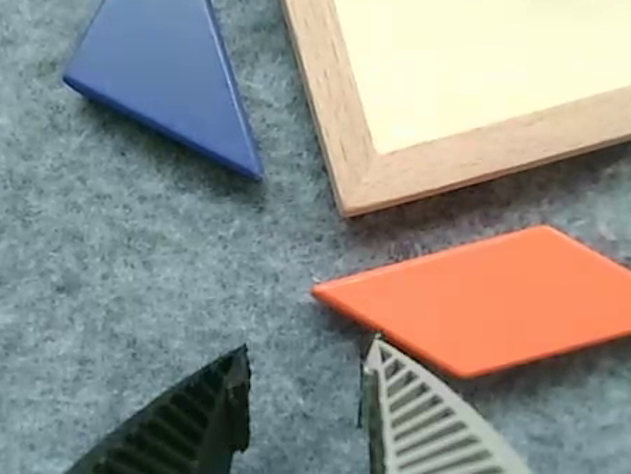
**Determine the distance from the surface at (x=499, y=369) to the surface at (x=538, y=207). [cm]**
Straight line: 3.6 cm.

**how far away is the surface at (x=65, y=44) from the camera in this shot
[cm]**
Looks like 14.0 cm.

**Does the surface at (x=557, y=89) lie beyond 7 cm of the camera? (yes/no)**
Yes

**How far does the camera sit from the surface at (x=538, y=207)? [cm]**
The depth is 13.7 cm.

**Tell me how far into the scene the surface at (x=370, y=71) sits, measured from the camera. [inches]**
Roughly 5.4 in from the viewpoint.

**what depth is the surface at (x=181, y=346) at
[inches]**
Roughly 5.2 in.

